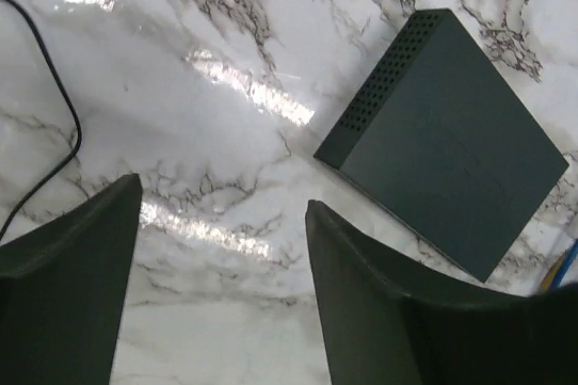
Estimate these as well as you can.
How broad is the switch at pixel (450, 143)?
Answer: 10 cm
